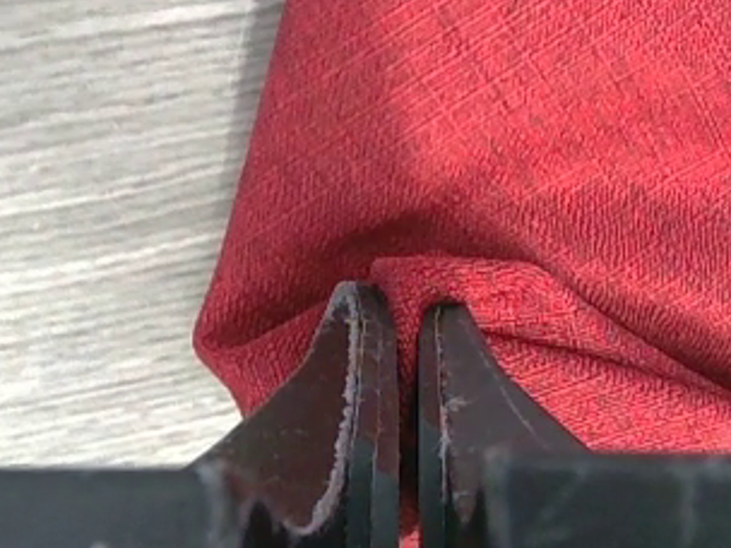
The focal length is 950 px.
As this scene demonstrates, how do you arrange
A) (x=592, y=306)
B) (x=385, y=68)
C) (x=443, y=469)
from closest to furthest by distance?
(x=443, y=469) < (x=385, y=68) < (x=592, y=306)

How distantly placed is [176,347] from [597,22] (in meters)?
0.090

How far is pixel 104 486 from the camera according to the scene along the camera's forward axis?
0.035 m

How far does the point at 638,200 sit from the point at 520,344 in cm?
3.3

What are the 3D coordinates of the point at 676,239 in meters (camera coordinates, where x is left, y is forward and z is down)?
(-0.056, 0.168, -0.006)

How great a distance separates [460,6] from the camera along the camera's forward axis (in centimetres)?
14.7

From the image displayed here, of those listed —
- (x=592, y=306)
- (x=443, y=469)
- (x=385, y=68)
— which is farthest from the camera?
(x=592, y=306)

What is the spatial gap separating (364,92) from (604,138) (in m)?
0.045

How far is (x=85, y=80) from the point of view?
0.479ft

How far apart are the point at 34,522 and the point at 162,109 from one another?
122 mm

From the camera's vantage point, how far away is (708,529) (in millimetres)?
33

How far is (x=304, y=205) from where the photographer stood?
0.151m

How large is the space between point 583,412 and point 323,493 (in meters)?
0.103

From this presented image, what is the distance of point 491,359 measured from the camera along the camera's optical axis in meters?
0.110

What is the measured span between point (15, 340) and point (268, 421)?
8.1 centimetres

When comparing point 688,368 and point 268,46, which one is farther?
point 688,368

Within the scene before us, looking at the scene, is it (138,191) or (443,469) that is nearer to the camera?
(443,469)

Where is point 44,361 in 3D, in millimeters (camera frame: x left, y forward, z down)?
(53, 161, 14)

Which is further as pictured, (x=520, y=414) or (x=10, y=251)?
(x=10, y=251)

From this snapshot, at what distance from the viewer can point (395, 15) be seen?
0.476 feet

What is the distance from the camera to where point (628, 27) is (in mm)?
156

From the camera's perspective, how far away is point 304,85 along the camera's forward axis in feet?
0.477

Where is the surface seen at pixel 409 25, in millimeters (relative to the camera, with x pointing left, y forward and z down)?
(-7, 146, -39)
